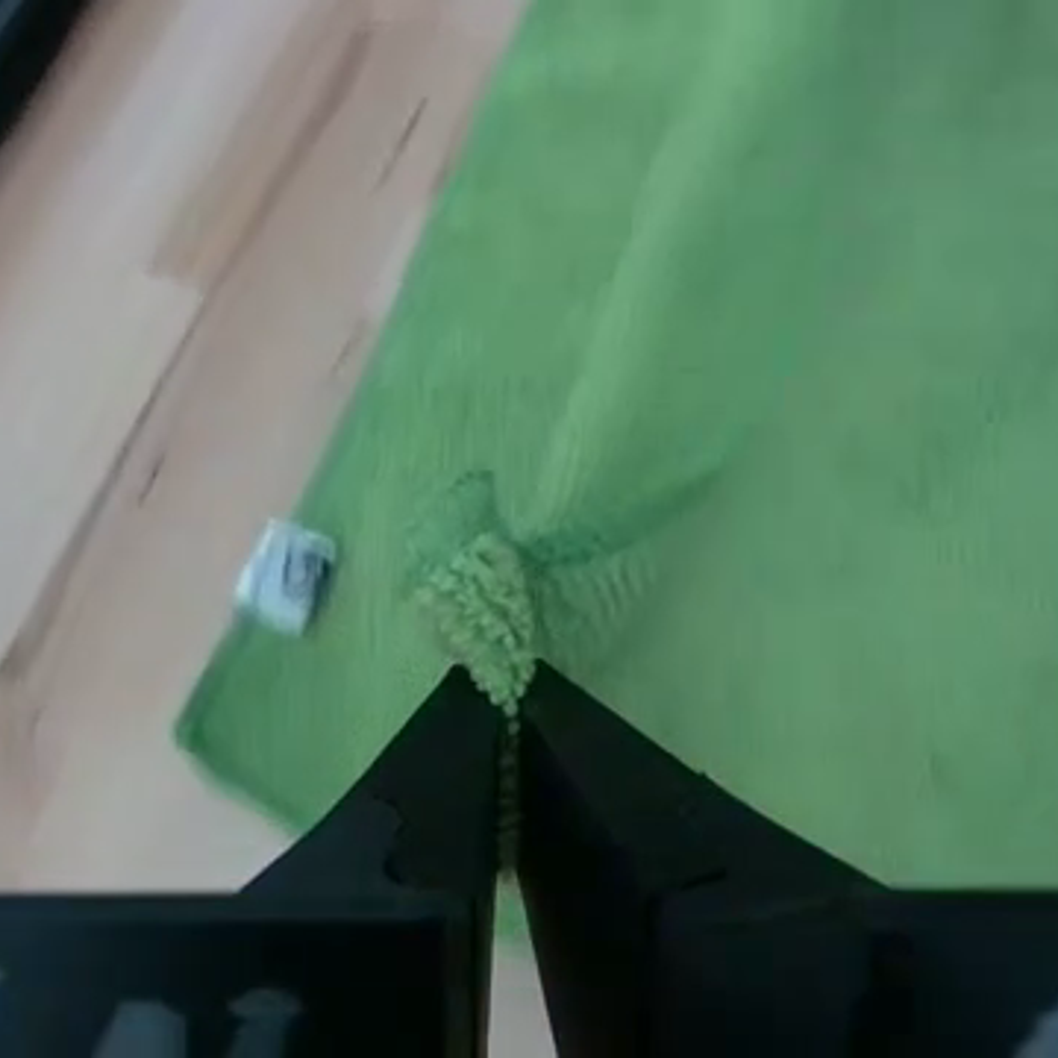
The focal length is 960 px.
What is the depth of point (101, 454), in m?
0.243
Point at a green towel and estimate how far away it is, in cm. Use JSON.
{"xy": [839, 442], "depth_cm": 18.8}
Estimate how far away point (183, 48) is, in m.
0.282
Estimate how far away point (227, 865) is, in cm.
20.1
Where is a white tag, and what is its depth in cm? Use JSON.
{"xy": [295, 556], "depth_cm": 21.7}
